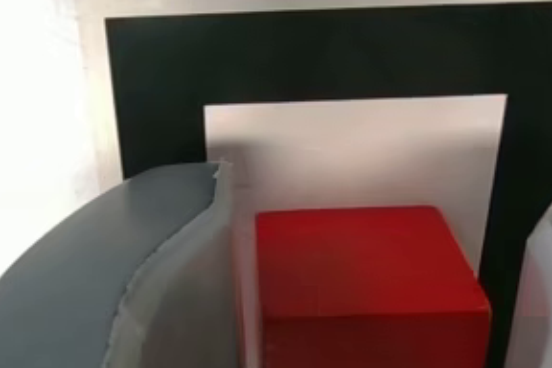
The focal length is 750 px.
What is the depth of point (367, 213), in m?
0.162
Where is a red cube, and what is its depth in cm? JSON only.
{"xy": [370, 296], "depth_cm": 13.3}
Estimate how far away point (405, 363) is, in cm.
13.2
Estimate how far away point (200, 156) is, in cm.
15.8
